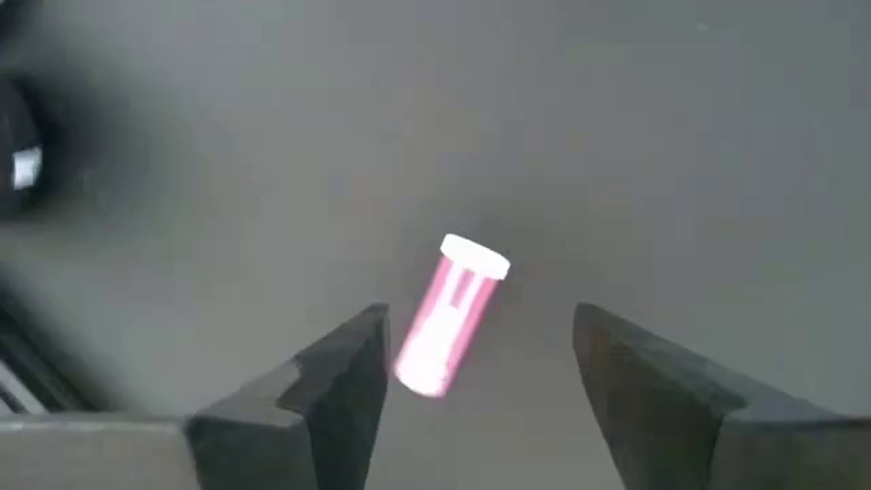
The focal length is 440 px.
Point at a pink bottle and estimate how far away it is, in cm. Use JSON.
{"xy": [472, 267], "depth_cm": 17.1}
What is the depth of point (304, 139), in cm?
19.8
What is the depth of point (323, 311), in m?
0.202
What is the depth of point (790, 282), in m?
0.180
